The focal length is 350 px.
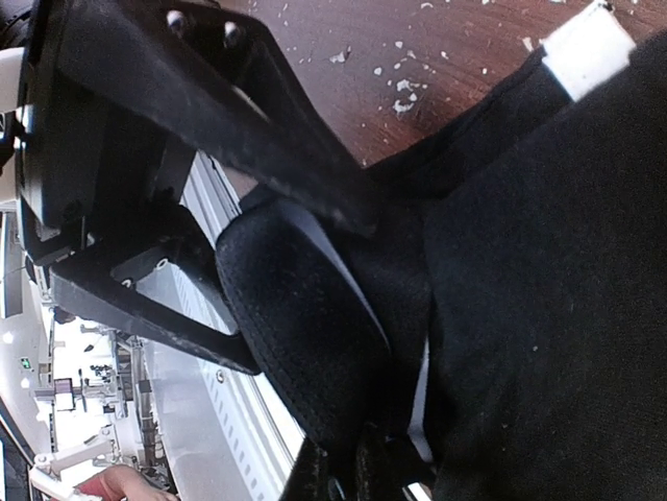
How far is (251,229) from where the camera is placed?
3.00 inches

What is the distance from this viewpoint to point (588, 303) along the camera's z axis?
0.057 meters

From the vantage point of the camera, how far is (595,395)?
5.4cm

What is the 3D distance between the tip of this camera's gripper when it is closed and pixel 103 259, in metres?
0.093

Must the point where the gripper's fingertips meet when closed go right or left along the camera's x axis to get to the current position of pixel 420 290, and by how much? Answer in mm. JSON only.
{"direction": "right", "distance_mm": 18}

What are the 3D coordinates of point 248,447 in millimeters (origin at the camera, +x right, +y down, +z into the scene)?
(-60, 134, 207)

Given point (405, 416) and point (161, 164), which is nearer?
point (405, 416)

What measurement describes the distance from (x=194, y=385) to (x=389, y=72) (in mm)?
320

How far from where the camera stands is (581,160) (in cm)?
5.7

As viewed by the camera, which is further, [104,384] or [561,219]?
[104,384]

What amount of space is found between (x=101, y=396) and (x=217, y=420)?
10.208 ft

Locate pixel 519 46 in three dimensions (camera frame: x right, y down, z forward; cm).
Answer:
(4.9, -5.5, 7.7)

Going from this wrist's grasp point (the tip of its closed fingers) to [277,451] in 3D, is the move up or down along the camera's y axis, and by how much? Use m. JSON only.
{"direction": "down", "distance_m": 0.060}

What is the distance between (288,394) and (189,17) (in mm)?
96

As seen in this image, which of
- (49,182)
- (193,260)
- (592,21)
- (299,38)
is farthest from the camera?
(299,38)

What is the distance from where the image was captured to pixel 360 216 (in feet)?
0.256

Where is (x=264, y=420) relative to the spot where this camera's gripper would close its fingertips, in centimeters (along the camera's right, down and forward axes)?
(-4.6, 4.7, 9.9)

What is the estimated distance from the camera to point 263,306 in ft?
0.246

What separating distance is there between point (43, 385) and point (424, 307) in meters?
3.653

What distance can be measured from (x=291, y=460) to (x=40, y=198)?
0.170m

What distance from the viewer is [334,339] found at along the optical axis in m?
0.077

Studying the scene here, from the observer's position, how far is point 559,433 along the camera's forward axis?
0.195ft

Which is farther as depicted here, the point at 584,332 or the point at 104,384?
the point at 104,384

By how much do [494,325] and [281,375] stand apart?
49 mm

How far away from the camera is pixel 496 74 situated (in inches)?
3.29

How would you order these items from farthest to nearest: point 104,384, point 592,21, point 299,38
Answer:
1. point 104,384
2. point 299,38
3. point 592,21

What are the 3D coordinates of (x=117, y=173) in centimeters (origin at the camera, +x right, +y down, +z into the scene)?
(-7.3, -2.4, 9.9)
